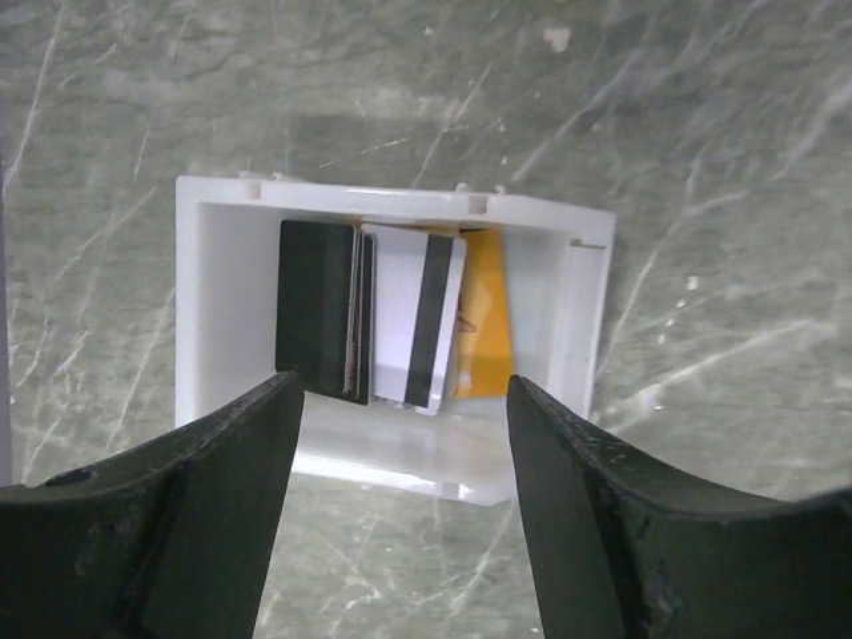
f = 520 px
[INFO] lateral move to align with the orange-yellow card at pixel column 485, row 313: right: 0.028 m
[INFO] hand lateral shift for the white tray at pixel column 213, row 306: left: 0.094 m
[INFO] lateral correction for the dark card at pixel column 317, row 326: left
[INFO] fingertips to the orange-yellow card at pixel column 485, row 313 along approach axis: 0.093 m
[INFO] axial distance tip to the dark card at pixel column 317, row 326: 0.089 m
